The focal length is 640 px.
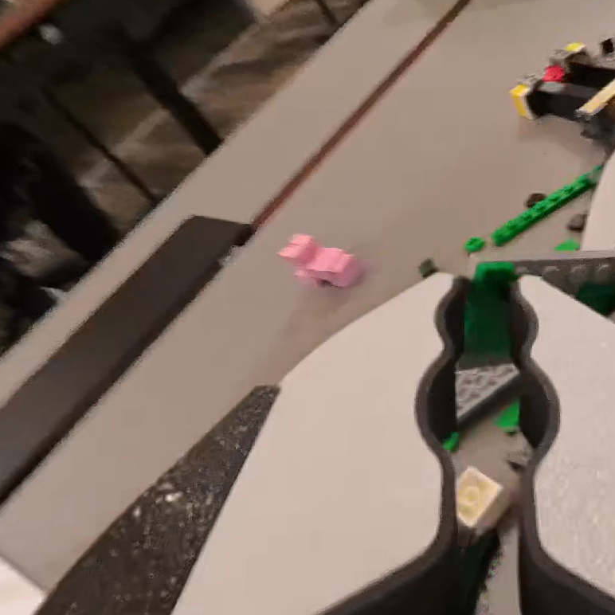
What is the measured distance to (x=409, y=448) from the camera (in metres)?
0.084

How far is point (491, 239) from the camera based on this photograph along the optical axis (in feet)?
0.992

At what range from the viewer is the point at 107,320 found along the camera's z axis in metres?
0.508

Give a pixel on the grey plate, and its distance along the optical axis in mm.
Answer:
(572, 268), 142 mm

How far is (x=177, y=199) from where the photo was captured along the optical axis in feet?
1.965

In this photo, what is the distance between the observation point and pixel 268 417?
0.094m

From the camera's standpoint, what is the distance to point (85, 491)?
37.2 centimetres

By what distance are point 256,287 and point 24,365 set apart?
217 mm

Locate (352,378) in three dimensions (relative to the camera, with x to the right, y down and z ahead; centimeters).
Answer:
(0.8, 1.1, 9.8)

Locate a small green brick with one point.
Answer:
(493,297)

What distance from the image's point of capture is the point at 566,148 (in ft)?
1.032

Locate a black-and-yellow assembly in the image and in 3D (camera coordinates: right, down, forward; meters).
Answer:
(572, 86), at (0.139, -0.115, 0.313)

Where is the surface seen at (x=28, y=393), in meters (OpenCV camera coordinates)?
(-0.174, 0.060, 0.500)

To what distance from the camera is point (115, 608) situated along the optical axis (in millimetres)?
72
